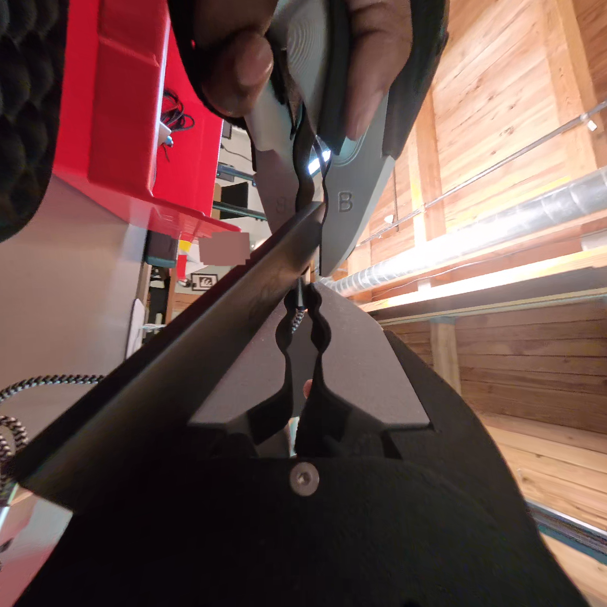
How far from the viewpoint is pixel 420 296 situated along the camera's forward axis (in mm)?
1940

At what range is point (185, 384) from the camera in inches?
2.46

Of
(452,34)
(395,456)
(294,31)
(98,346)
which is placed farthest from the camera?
(452,34)

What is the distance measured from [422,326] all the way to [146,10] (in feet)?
11.054

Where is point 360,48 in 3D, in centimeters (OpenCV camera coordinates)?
(1.8, -7.9, 7.9)

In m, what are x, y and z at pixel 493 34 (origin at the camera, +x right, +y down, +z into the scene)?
(1.979, -2.803, 2.655)

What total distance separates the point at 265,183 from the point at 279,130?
0.073ft

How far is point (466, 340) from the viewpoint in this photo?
261.0 cm

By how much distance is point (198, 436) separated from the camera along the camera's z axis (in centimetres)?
6.1

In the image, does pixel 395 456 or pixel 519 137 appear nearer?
pixel 395 456

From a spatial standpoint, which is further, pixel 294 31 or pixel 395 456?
pixel 294 31

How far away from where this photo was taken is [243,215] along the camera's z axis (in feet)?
5.479

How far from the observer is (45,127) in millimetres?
92

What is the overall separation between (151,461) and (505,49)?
4110 millimetres

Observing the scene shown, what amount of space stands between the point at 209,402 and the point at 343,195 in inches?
3.53

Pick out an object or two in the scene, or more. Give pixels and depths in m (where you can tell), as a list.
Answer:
- red bin (131, 98): 0.120 m
- black-and-white braided usb-c cable (297, 320)
- hub (197, 331): 0.062 m

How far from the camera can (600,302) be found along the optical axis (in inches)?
71.06

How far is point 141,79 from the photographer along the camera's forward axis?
0.121 meters
